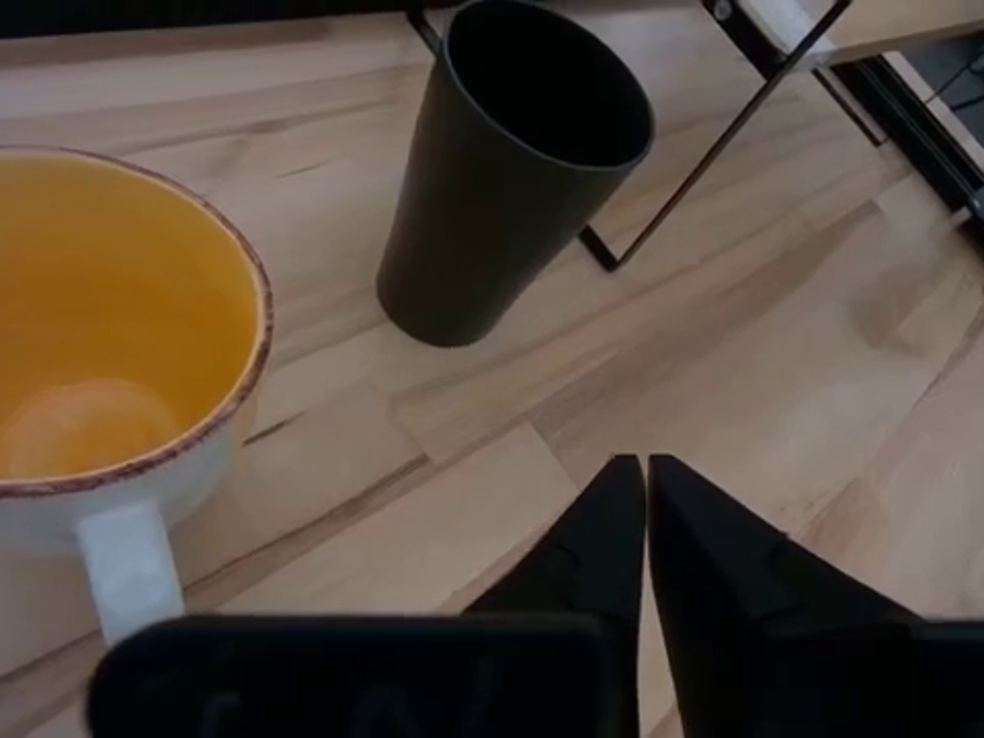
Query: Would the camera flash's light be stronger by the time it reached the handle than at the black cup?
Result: yes
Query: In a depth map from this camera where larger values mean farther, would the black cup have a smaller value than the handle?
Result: no
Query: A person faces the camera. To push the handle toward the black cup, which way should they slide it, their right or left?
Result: left
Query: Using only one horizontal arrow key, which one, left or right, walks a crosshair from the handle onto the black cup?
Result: right
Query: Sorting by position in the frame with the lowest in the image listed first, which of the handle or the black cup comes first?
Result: the handle
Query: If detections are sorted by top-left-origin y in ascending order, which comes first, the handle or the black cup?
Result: the black cup
